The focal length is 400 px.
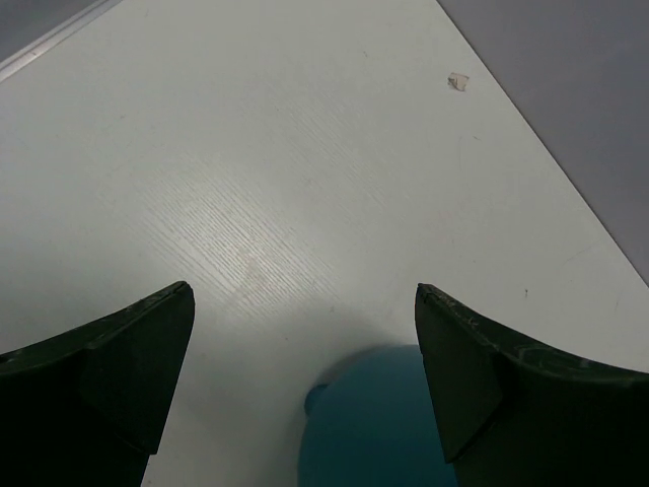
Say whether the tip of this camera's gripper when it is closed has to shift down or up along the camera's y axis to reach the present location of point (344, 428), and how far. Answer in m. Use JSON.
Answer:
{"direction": "down", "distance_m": 0.112}

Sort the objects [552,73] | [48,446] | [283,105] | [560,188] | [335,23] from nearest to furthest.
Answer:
[48,446]
[283,105]
[335,23]
[552,73]
[560,188]

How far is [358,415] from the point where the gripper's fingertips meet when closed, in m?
0.17

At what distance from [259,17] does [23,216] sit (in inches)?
10.60

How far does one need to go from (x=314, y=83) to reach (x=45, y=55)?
0.749ft

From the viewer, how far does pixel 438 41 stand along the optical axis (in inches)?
18.05

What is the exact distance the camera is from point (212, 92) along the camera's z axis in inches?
13.99

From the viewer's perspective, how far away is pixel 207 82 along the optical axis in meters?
0.35

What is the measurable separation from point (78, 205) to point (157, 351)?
0.24 metres

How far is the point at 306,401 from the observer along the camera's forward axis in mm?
362

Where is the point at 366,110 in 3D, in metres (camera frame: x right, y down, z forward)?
(0.052, -0.143, 0.415)

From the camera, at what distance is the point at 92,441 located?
0.08 metres

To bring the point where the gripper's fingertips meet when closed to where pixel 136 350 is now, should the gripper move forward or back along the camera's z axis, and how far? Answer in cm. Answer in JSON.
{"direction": "back", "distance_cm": 4.6}

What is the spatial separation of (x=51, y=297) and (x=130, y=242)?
0.07 meters

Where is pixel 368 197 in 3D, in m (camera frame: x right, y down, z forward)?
(0.053, -0.051, 0.408)

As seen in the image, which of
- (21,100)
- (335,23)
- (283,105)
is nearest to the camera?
(21,100)

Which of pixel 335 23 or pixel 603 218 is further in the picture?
pixel 603 218

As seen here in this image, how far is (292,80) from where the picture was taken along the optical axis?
15.18 inches

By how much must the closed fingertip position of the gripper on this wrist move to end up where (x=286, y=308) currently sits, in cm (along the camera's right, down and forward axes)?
(-2.2, 4.0, 21.5)

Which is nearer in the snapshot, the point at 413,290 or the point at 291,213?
the point at 291,213

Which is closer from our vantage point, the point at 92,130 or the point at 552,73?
the point at 92,130

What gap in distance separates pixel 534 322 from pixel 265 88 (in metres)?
0.41

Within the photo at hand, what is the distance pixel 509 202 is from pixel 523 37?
183 millimetres

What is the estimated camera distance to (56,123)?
0.31m

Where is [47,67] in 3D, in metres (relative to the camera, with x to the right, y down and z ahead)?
(-0.211, -0.141, 0.308)

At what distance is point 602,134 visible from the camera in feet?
1.50

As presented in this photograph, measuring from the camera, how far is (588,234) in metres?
0.53
